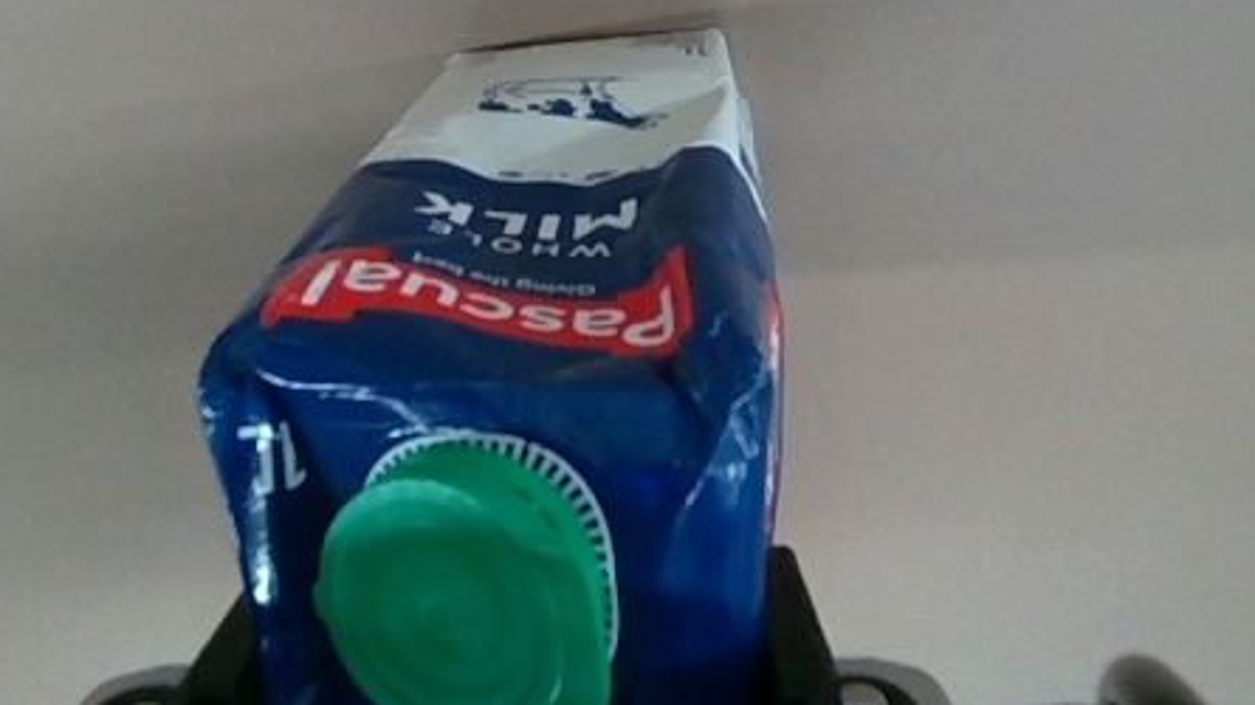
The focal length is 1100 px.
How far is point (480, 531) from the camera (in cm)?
11.2
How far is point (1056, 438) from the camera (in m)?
0.331
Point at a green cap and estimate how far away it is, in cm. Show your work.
Position in the image: (461, 596)
Edge pixels: (343, 659), (593, 547)
Span in the image = sqrt((593 - 343)^2 + (659 - 547)^2) = 274 px
Real span ≈ 3.1 cm
Distance from the camera = focal length * real span / span in the image = 1100 * 3.1 / 274 = 12.4 cm
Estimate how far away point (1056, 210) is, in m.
0.297
